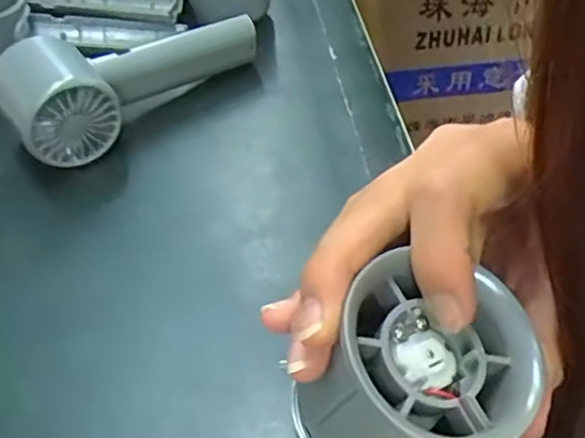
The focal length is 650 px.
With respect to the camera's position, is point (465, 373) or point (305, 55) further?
point (305, 55)

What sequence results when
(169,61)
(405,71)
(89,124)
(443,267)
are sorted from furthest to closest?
(405,71), (169,61), (89,124), (443,267)

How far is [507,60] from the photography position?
1.980ft

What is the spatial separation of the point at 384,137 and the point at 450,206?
0.214 meters

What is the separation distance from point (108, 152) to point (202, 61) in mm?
84

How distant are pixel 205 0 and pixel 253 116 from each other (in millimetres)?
112

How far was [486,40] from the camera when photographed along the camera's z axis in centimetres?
58.3

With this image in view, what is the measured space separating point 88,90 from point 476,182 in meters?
0.234

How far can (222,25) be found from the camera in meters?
0.400

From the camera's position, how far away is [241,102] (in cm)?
40.7

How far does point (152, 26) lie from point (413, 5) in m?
0.238

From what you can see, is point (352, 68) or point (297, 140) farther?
point (352, 68)

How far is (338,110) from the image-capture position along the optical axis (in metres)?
0.397

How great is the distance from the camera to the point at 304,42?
44.3cm

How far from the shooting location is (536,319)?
19.6cm

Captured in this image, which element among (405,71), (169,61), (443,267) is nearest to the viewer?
(443,267)

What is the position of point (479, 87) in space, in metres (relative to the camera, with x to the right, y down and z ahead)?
(0.181, -0.128, 0.626)

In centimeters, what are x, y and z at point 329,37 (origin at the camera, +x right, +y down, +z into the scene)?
(2.6, -12.5, 44.8)

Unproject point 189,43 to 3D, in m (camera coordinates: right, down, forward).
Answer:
(-0.062, -0.107, 0.392)

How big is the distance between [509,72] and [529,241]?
1.520 feet

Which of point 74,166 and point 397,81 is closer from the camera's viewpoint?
point 74,166

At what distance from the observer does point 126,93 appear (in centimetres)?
37.9

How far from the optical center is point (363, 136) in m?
0.376
